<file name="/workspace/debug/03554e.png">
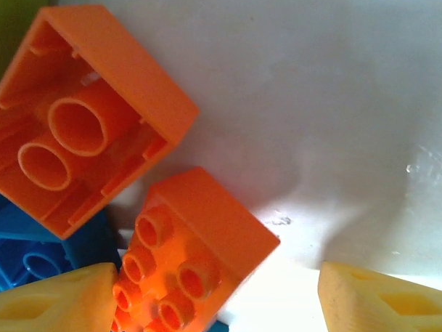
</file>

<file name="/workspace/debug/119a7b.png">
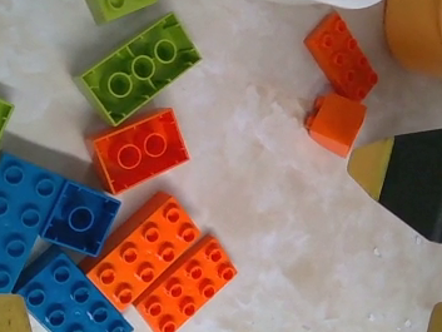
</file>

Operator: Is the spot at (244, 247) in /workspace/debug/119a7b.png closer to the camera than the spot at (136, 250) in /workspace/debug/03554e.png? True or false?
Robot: False.
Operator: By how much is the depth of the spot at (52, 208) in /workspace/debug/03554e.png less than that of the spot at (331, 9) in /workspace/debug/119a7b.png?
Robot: 27.5 cm.
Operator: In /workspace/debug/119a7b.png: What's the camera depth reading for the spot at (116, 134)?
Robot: About 26.3 cm.
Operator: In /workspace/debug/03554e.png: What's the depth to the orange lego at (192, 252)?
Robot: About 7.0 cm.
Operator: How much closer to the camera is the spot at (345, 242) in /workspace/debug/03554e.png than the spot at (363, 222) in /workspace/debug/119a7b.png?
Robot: 30.0 cm.
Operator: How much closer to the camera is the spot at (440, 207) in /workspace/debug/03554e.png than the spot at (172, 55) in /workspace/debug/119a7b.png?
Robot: 19.3 cm.
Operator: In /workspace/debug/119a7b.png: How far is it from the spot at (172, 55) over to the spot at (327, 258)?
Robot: About 19.8 cm.
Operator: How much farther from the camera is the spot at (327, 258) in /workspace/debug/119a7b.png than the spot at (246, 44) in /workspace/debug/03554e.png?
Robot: 31.0 cm.
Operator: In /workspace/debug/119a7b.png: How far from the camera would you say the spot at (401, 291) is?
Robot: About 42.3 cm.
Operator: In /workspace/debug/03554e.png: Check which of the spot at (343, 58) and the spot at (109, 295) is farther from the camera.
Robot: The spot at (109, 295).
